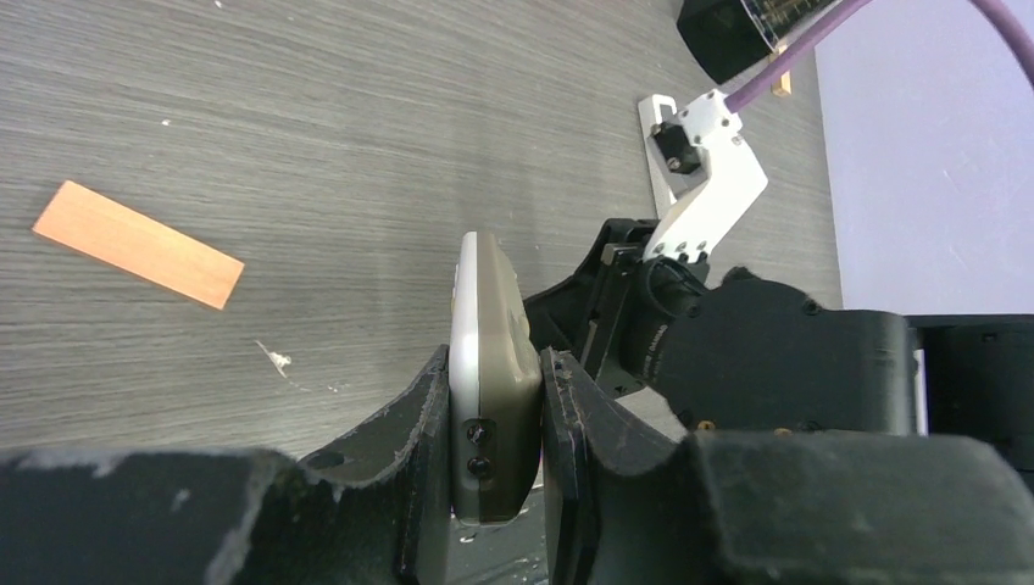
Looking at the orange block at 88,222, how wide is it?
1.0 in
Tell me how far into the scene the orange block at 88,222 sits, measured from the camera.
8.6 in
